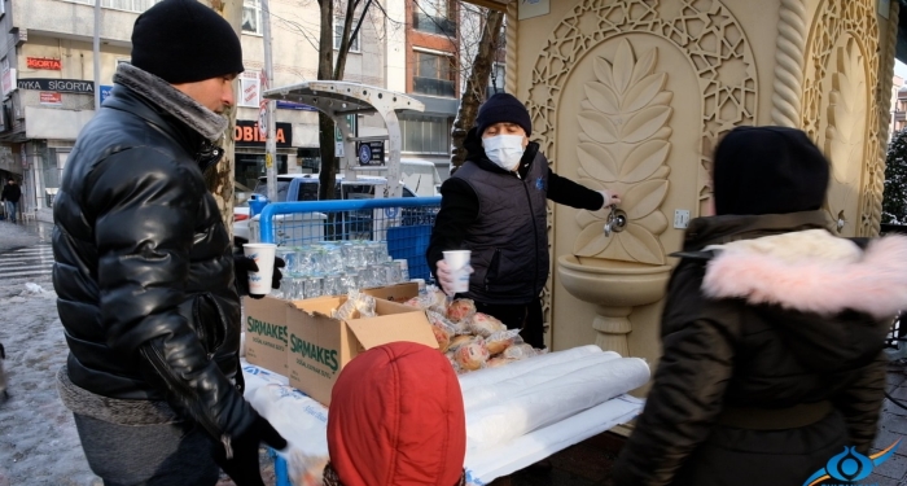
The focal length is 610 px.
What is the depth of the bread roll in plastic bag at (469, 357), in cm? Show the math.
Edges: (453, 356), (489, 356)
Actual span ≈ 15.5 cm
Span in the image = 489 − 453 = 36 px
Depth = focal length × actual span ÷ span in the image = 610 × 15.5 ÷ 36 = 262.6 cm
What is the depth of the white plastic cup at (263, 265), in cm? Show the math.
Edges: (260, 242), (260, 296)
Actual span ≈ 18.9 cm
Span in the image = 296 − 242 = 54 px
Depth = focal length × actual span ÷ span in the image = 610 × 18.9 ÷ 54 = 213.5 cm
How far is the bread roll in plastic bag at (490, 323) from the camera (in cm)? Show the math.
Edges: (470, 317), (506, 330)
Actual span ≈ 17.5 cm
Span in the image = √((506 − 470)² + (330 − 317)²) = 38 px
Depth = focal length × actual span ÷ span in the image = 610 × 17.5 ÷ 38 = 280.9 cm
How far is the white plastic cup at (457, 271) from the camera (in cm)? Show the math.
Edges: (456, 249), (459, 293)
Actual span ≈ 18.8 cm
Span in the image = √((459 − 456)² + (293 − 249)²) = 44 px
Depth = focal length × actual span ÷ span in the image = 610 × 18.8 ÷ 44 = 260.6 cm
